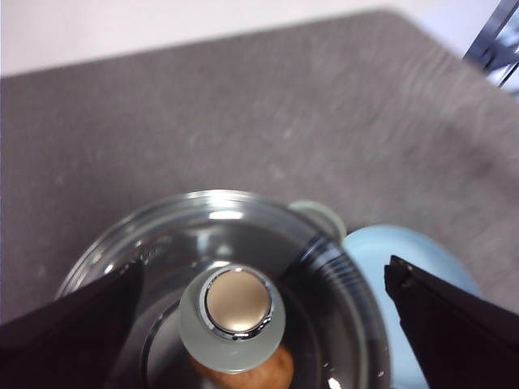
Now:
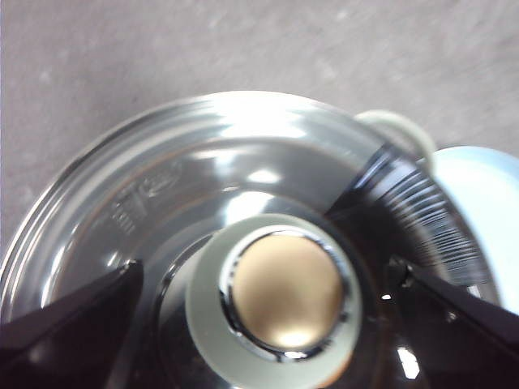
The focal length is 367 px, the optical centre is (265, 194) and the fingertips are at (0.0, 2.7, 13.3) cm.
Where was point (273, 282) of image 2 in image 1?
[229, 296]
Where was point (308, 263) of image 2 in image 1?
[249, 285]
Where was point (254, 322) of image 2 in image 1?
[218, 317]
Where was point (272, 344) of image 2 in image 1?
[229, 329]
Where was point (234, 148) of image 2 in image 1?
[208, 229]
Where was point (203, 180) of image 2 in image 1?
[185, 252]
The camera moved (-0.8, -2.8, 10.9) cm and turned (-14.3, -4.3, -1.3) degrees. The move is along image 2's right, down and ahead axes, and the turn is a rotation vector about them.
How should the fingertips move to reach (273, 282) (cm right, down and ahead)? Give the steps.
Match in image 1: (229, 296)
Lens distortion: small
Without the rotation = (229, 296) rotated by (14.3, 4.3, 1.3) degrees = (256, 201)
Shift in y = 201 - 282 = -81 px
Pixels from centre = 201 - 194 = 7 px
Depth = (focal length · move down - pixels from centre · move ahead) / shift = (367 · (-2.8) - 7 · 10.9) / (-81) = (-1027.6 - 76.3) / (-81) = -1103.9 / (-81) = 13.6 cm
Right of the camera = (x - centre x) · depth / focal length = (273 - 265) · 13.6 / 367 = 0.3 cm
Down from the camera = (y - centre y) · depth / focal length = (282 - 194) · 13.6 / 367 = 3.3 cm
Offset = (right, down, depth) - fingertips = (0.3, 3.3, 13.6) - (0.0, 2.7, 13.3) = (0.3, 0.6, 0.3) cm
Between the fingers? yes
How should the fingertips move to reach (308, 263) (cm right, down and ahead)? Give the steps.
Match in image 1: (249, 285)
Lens distortion: small
Without the rotation = (249, 285) rotated by (14.3, 4.3, 1.3) degrees = (276, 191)
Shift in y = 191 - 263 = -72 px
Pixels from centre = 191 - 194 = -3 px
Depth = (focal length · move down - pixels from centre · move ahead) / shift = (367 · (-2.8) - (-3) · 10.9) / (-72) = (-1027.6 - (-32.7)) / (-72) = -994.9 / (-72) = 13.8 cm
Right of the camera = (x - centre x) · depth / focal length = (308 - 265) · 13.8 / 367 = 1.6 cm
Down from the camera = (y - centre y) · depth / focal length = (263 - 194) · 13.8 / 367 = 2.6 cm
Offset = (right, down, depth) - fingertips = (1.6, 2.6, 13.8) - (0.0, 2.7, 13.3) = (1.6, -0.1, 0.5) cm
Between the fingers? maybe
